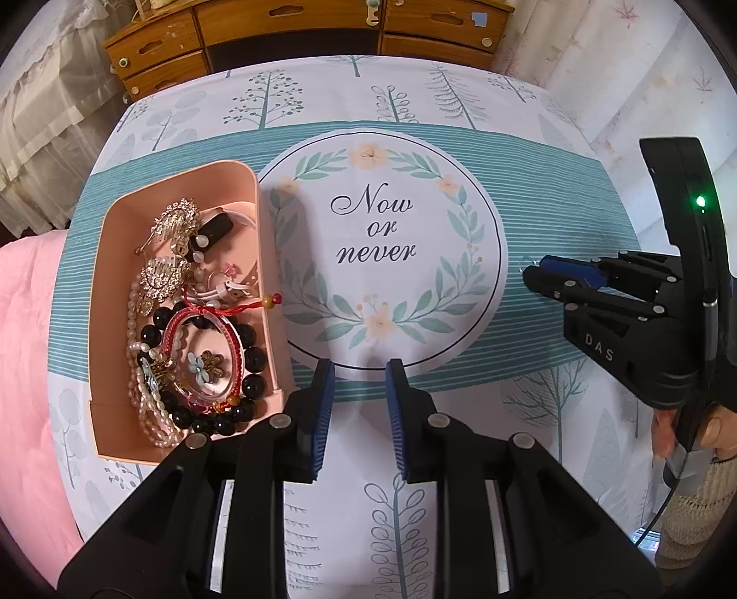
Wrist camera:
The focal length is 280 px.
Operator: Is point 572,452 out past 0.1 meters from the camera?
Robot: yes
